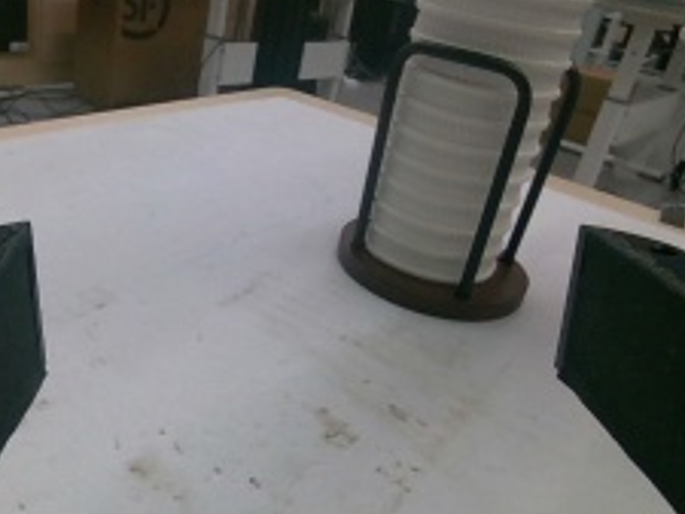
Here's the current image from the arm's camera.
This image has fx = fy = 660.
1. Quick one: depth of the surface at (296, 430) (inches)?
9.8 in.
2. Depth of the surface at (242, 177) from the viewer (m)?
0.470 m.
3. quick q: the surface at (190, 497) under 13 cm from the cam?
No.
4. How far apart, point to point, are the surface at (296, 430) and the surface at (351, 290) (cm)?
12.0 cm.
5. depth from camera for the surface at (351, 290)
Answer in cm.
35.7 cm.
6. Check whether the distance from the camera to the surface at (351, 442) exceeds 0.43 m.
No.
